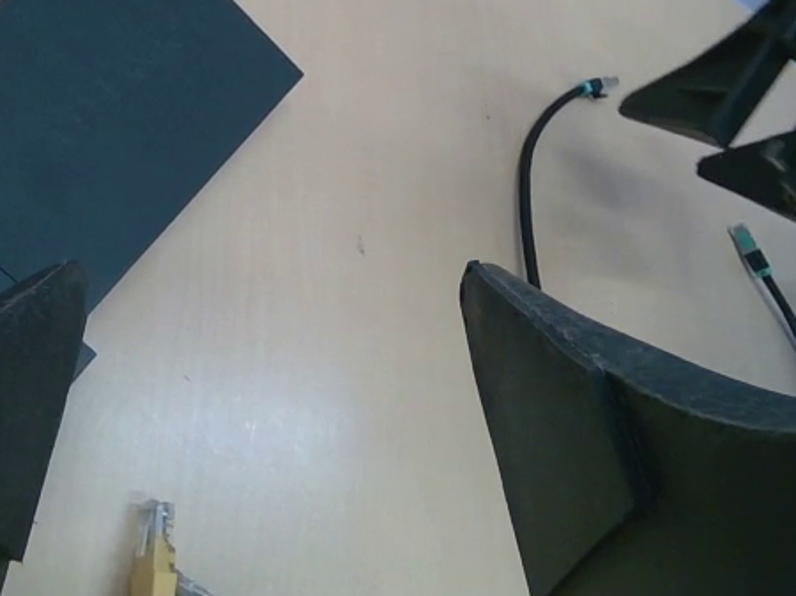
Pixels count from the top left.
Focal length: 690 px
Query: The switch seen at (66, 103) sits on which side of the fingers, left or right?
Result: It's left for the switch seen at (66, 103).
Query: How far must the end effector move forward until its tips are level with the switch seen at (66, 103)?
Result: Roughly 9.8 cm ahead of the tips.
